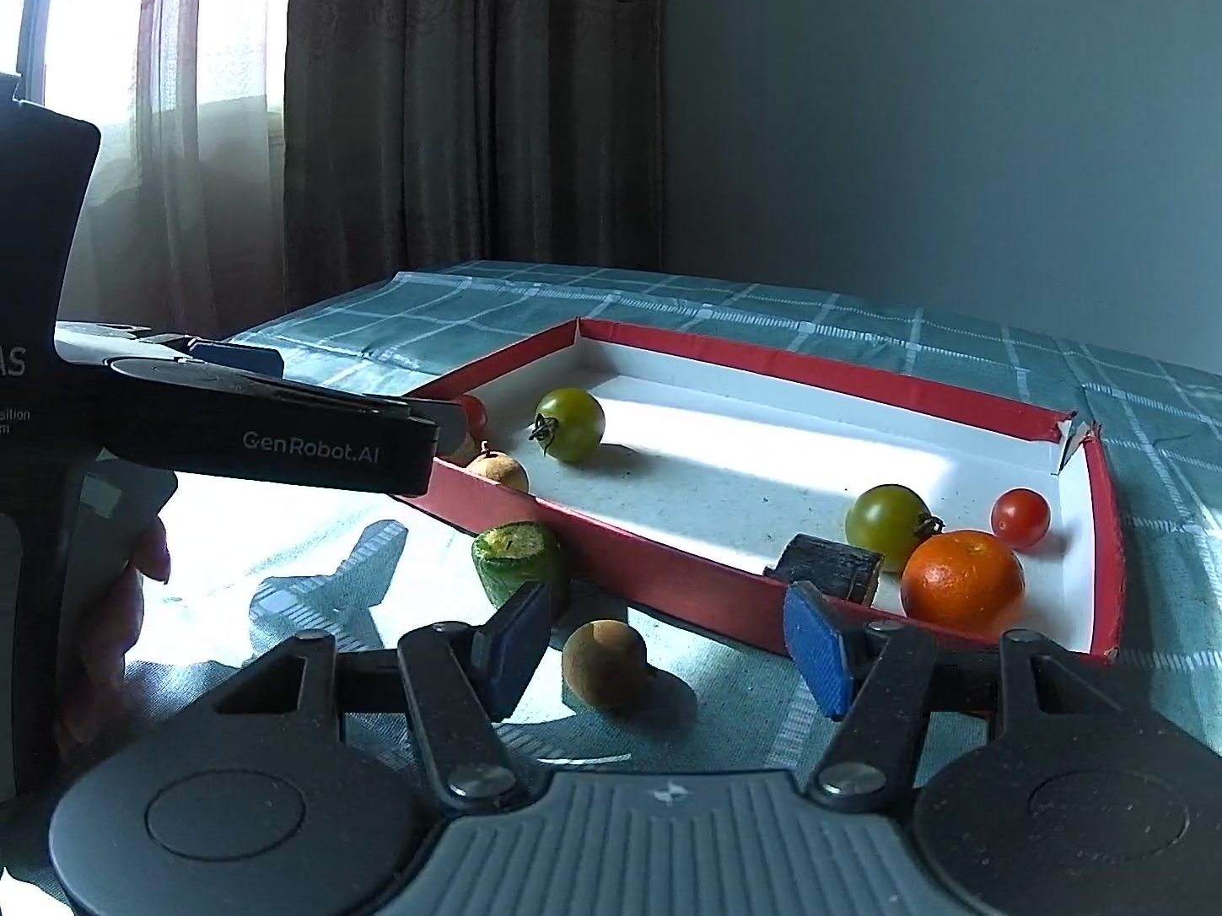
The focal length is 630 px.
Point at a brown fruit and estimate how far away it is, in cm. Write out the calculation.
Position in the image: (606, 671)
Opposite edges: (563, 679), (645, 652)
Span in the image = sqrt((645 - 563)**2 + (679 - 652)**2) = 86 px
Actual span ~ 2.5 cm
Depth = focal length * actual span / span in the image = 630 * 2.5 / 86 = 18.3 cm
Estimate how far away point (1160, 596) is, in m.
0.203
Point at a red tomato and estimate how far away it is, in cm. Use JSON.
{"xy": [1019, 519], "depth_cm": 23.3}
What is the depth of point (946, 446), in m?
0.318
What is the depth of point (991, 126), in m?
0.886
